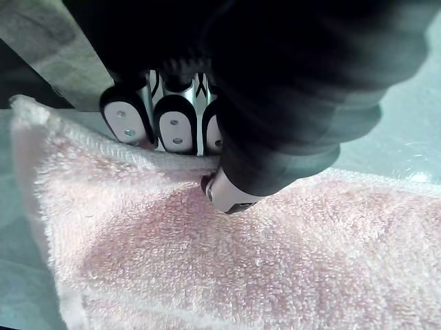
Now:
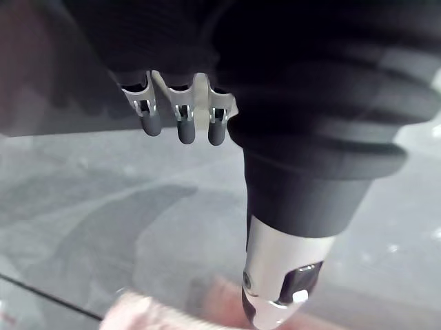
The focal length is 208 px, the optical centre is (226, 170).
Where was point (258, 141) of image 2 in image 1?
on the gripper
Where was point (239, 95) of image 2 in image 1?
on the gripper
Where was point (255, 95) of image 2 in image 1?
on the gripper
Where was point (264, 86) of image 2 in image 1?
on the gripper
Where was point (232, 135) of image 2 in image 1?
on the gripper
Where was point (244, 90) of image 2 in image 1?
on the gripper
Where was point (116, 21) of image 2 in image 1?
on the gripper
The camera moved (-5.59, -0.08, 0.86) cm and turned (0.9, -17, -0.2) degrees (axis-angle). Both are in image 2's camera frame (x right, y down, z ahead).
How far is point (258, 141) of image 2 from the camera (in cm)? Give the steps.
Same point in image 1: it moves with the camera, so can't triangulate
Estimated depth: about 6.2 cm
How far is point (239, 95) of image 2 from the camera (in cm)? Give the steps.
Same point in image 1: it moves with the camera, so can't triangulate
Estimated depth: about 6.6 cm
